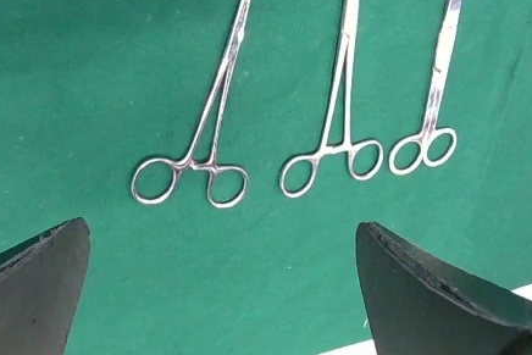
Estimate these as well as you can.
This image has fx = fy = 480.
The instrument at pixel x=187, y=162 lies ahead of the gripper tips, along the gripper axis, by 3 in.
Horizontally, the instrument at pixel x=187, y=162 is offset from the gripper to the left.
